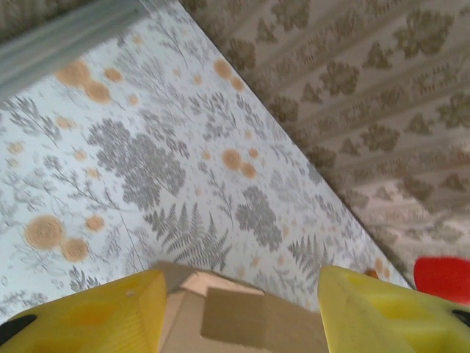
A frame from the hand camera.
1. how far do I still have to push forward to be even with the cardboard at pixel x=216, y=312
Estimated 8.5 cm.
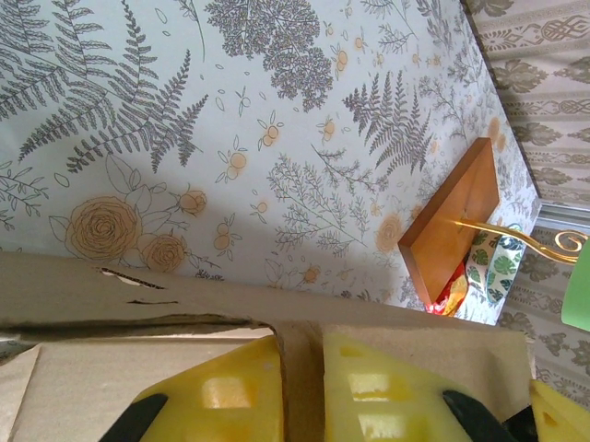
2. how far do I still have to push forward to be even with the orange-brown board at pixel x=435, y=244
Estimated 32.3 cm.
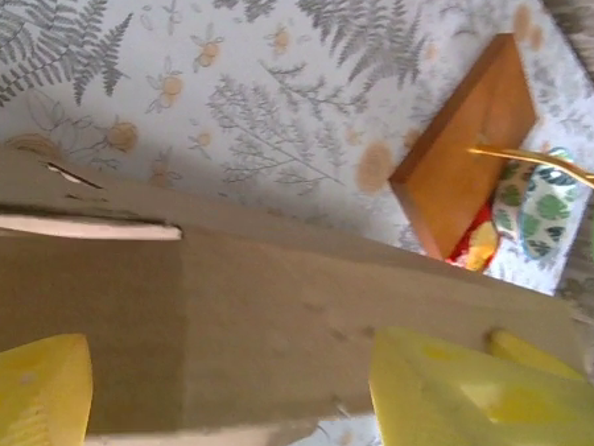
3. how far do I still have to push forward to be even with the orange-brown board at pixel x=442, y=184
Estimated 36.1 cm.
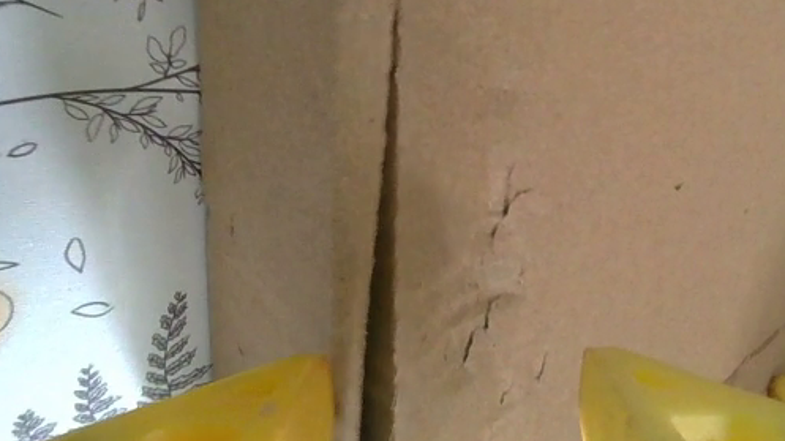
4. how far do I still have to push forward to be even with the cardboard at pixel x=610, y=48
Estimated 4.6 cm.
